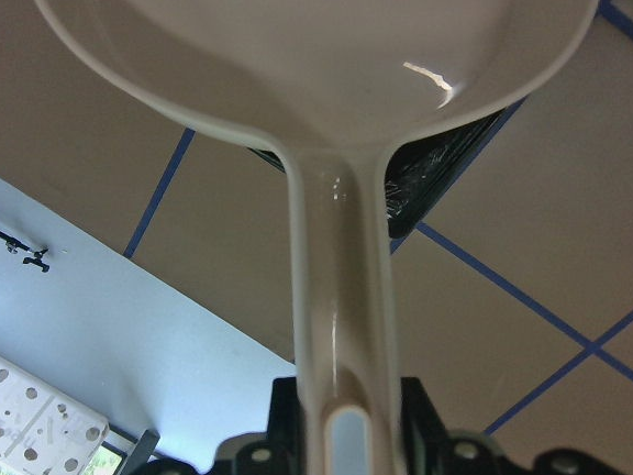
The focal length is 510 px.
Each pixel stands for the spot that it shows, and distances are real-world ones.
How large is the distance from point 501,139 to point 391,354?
1.204ft

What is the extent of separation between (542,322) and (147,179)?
0.438 metres

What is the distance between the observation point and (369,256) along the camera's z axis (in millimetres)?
151

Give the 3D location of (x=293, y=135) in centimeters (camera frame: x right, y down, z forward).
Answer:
(-1.0, -4.4, 21.8)

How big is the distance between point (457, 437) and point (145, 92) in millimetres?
144

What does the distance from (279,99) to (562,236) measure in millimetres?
368

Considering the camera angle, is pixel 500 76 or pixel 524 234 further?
pixel 524 234

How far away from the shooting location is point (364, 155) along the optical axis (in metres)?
0.160

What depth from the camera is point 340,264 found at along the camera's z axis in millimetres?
151

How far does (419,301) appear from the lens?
0.548 m

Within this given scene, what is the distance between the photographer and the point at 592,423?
1.907 ft

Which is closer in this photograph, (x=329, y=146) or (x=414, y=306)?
(x=329, y=146)

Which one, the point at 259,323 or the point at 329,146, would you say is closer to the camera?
the point at 329,146

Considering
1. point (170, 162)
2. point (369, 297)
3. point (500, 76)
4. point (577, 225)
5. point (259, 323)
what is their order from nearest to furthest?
1. point (369, 297)
2. point (500, 76)
3. point (577, 225)
4. point (170, 162)
5. point (259, 323)

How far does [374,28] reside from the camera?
0.233 m

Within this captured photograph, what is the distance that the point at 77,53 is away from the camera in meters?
0.175

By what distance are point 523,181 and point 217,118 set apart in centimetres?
37.7

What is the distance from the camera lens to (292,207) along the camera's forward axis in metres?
0.155

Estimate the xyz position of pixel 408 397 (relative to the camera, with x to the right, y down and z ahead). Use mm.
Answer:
(26, 45, 143)

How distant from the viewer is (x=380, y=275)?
15.0 cm

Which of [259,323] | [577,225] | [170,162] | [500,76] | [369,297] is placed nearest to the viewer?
[369,297]

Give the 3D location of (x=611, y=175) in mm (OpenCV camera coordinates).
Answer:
(263, -56, 459)

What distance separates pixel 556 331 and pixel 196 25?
477 millimetres
